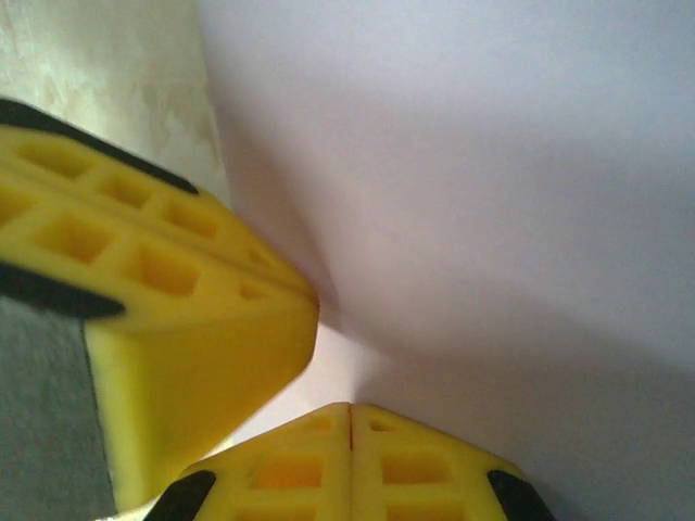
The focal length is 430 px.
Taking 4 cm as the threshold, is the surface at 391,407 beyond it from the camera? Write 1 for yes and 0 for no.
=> 1
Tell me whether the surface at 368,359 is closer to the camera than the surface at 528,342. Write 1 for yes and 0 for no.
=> 0
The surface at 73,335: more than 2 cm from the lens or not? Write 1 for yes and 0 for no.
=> 1
